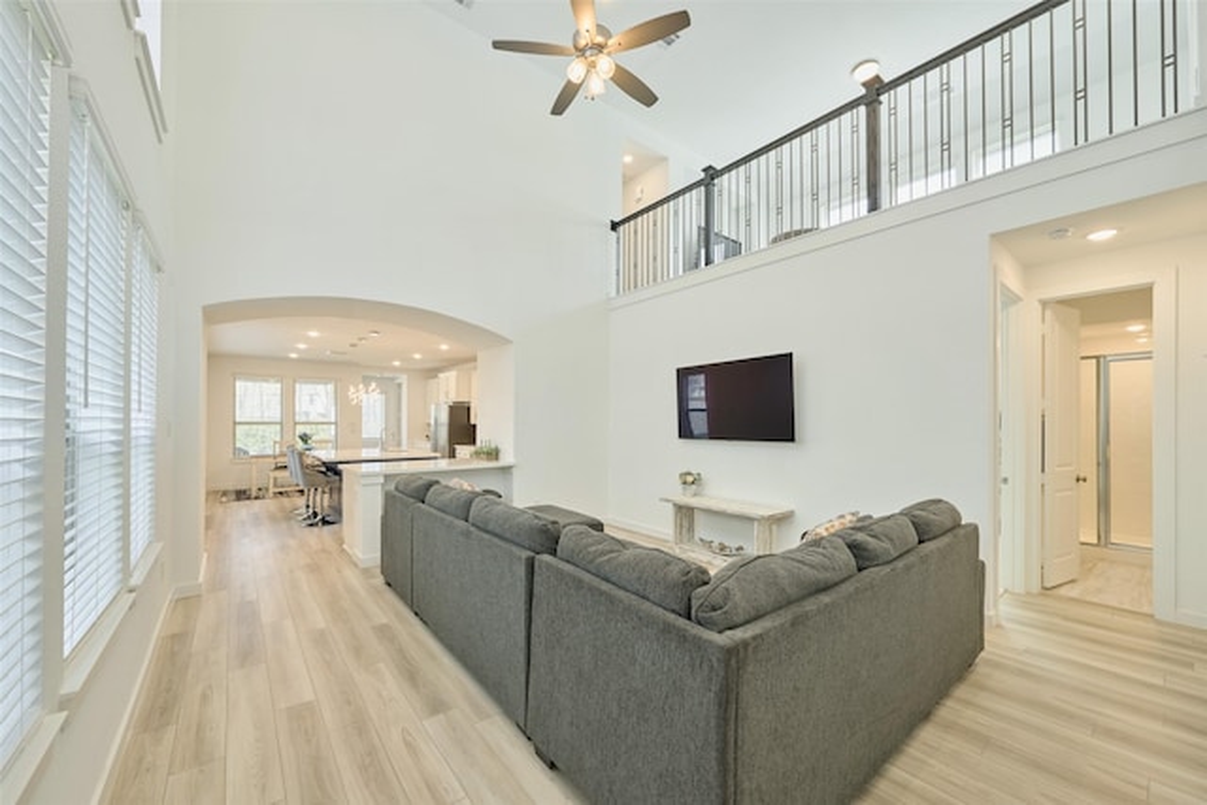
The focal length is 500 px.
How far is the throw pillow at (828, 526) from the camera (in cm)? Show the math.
Opposite edges: (800, 540), (862, 513)
Actual span ≈ 36.7 cm
Span in pixels = √((862 − 800)² + (540 − 513)²) = 68 px
Depth = focal length × actual span / span in pixels = 500 × 36.7 / 68 = 269.9 cm
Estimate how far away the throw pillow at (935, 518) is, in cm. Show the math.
Opposite edges: (913, 527), (955, 506)
Actual span ≈ 23.3 cm
Span in pixels = √((955 − 913)² + (527 − 506)²) = 47 px
Depth = focal length × actual span / span in pixels = 500 × 23.3 / 47 = 247.9 cm
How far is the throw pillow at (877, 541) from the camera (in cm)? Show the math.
Opposite edges: (850, 552), (912, 523)
Actual span ≈ 28.5 cm
Span in pixels = √((912 − 850)² + (552 − 523)²) = 68 px
Depth = focal length × actual span / span in pixels = 500 × 28.5 / 68 = 209.6 cm
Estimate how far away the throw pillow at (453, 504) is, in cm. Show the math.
Opposite edges: (428, 491), (471, 507)
Actual span ≈ 27.0 cm
Span in pixels = √((471 − 428)² + (507 − 491)²) = 46 px
Depth = focal length × actual span / span in pixels = 500 × 27.0 / 46 = 293.5 cm
